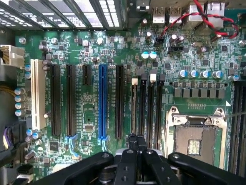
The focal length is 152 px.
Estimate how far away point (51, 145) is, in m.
0.202
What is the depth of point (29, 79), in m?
0.192
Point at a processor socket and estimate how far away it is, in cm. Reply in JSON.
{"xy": [194, 140], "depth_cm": 19.0}
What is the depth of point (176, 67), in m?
0.185
